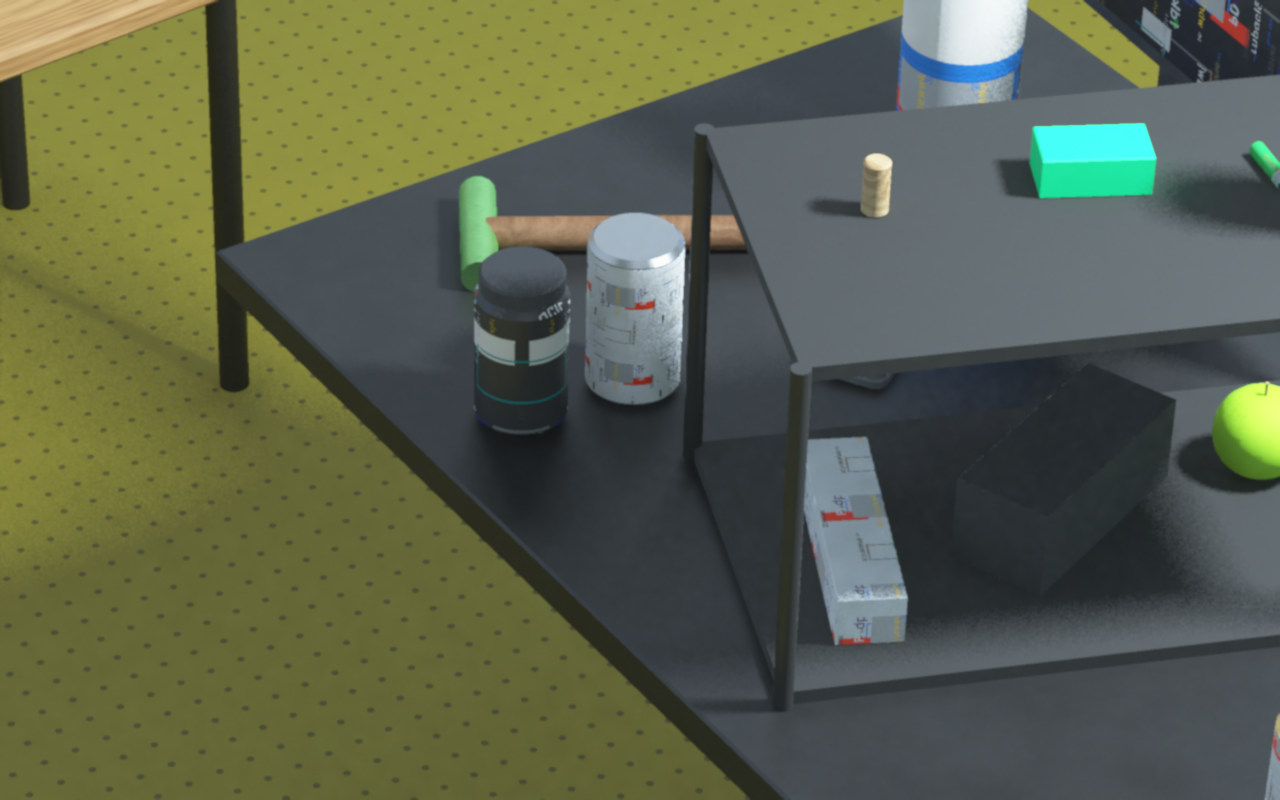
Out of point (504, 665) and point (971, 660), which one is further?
point (504, 665)

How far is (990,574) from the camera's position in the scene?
296.9 centimetres

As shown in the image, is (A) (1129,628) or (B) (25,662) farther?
(B) (25,662)

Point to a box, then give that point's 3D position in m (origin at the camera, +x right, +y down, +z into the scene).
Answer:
[853,543], at (0.138, 0.093, 2.932)

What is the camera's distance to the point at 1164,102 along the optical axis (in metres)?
2.97

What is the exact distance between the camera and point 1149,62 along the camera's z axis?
15.569 feet

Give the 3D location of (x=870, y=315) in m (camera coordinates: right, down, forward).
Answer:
(0.141, -0.052, 2.763)

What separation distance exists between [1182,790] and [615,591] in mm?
401

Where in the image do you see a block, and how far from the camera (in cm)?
(1092, 161), 285.8 cm

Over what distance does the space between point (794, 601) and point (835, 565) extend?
0.338ft

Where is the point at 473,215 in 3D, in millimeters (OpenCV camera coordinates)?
(-120, -133, 3267)

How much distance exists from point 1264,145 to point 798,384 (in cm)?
39.5

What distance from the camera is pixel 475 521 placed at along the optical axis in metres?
3.05

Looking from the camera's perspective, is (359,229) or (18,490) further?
(18,490)

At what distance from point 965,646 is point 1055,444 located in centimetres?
15.9

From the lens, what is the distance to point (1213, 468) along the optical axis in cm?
306.8

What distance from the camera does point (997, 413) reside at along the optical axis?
311.3 centimetres

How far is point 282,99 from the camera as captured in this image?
182.98 inches

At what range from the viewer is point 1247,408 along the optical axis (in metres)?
3.03
